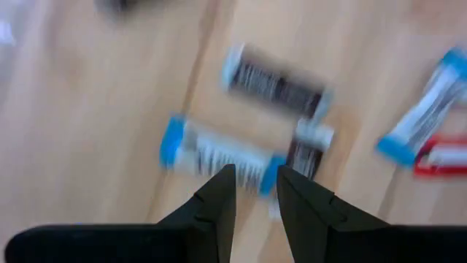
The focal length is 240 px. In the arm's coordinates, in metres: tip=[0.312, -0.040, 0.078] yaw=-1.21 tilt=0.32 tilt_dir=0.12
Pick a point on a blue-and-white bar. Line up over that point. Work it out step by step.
Blue-and-white bar: pixel (219, 155)
Where the gripper would land: (241, 154)
Offset right in the picture ≈ -0.017 m
Offset up in the picture ≈ 0.000 m
Picture right, in the arm's axes = (cos(yaw), sin(yaw)) = (cos(-1.21), sin(-1.21)) = (0.353, -0.936)
Picture up, in the arm's axes = (-sin(yaw), cos(yaw)) = (0.936, 0.353)
Move = offset right × picture right + offset up × picture up = -0.017 × (0.353, -0.936) + 0.000 × (0.936, 0.353) = (-0.006, 0.016) m
New position = tip + move = (0.312, -0.040) + (-0.006, 0.016) = (0.306, -0.024) m
Distance to move = √((-0.006)² + 0.016²) = 0.017 m
Lined up before the move (within 0.02 m)? 0.017 < 0.02, so yes
